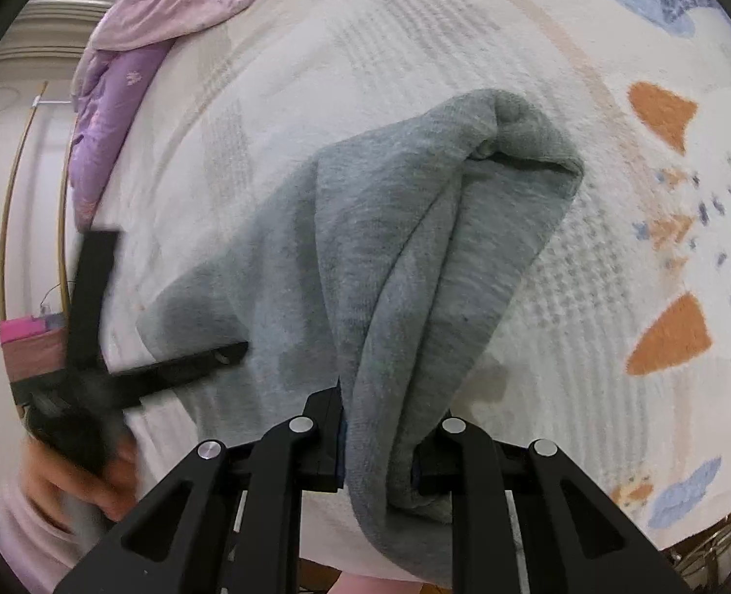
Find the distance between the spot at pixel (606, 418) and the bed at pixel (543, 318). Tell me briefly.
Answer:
Somewhere around 86 mm.
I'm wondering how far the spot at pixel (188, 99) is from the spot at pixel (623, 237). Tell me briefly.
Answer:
506 mm or so.
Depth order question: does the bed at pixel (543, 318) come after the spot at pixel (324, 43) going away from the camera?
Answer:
No
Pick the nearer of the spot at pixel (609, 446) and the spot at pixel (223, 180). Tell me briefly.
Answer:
The closer one is the spot at pixel (609, 446).
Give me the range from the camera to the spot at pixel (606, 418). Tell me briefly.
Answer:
Close to 133 mm.
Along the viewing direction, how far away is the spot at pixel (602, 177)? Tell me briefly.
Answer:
The camera is 117 mm from the spot at pixel (602, 177).
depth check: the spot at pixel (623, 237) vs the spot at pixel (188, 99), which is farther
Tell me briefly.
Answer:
That's the spot at pixel (188, 99).
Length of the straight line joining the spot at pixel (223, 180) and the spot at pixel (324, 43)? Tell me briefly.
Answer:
I'd say 168 mm.
